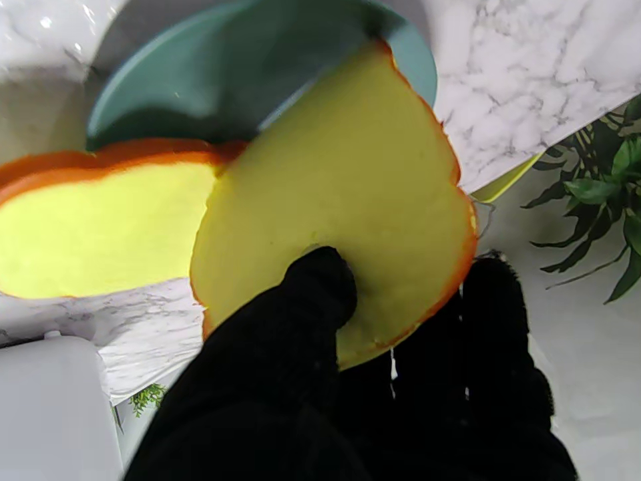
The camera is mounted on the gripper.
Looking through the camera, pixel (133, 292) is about 343 mm away.
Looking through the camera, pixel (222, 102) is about 168 mm away.
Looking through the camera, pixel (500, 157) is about 366 mm away.
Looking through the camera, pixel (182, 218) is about 200 mm away.
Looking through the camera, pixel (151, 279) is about 235 mm away.
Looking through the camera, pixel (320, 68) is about 164 mm away.
